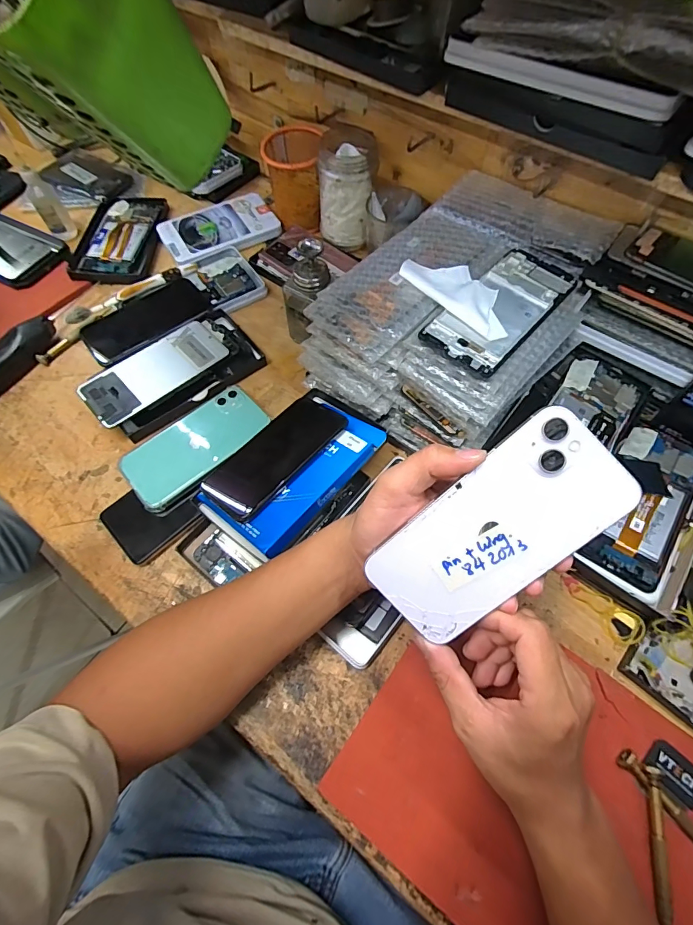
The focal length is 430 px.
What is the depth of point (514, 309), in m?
0.378
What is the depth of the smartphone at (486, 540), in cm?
26.2
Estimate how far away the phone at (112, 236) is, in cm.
60.6
